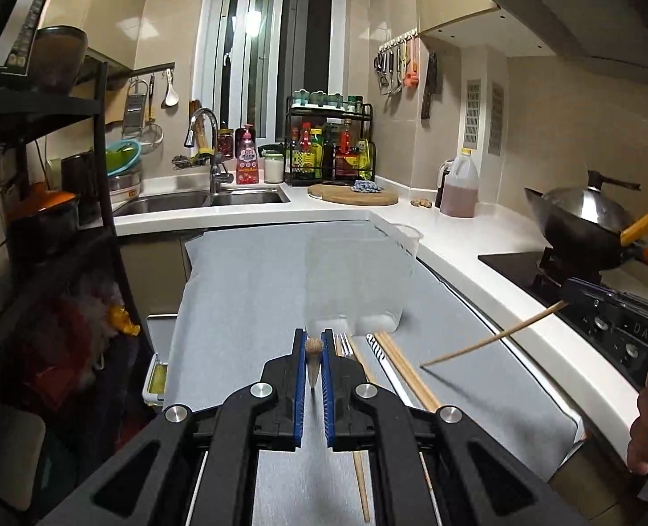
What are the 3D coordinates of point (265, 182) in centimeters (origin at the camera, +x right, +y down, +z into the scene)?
(-27.4, -37.6, 122.2)

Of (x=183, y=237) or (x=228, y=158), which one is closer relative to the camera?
(x=183, y=237)

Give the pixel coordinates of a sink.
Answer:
(198, 202)

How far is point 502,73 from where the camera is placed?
0.705m

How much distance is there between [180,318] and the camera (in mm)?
389

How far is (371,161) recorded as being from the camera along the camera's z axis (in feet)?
3.923

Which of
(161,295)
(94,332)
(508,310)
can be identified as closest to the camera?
(508,310)

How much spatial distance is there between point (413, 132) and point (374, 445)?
1.063 m

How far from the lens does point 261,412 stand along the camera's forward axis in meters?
0.069

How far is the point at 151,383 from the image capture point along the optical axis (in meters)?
0.711

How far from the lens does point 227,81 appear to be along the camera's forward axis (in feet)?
3.621

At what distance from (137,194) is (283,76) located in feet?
3.040

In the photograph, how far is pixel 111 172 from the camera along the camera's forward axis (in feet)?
2.707

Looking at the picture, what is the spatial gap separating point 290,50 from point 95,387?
164.0cm

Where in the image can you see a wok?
(581, 224)

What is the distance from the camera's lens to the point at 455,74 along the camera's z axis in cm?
81.0

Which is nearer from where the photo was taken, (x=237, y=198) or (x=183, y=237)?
(x=183, y=237)

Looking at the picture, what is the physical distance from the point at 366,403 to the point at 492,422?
291 millimetres

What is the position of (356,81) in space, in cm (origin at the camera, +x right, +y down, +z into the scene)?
(17.5, -93.3, 117.1)
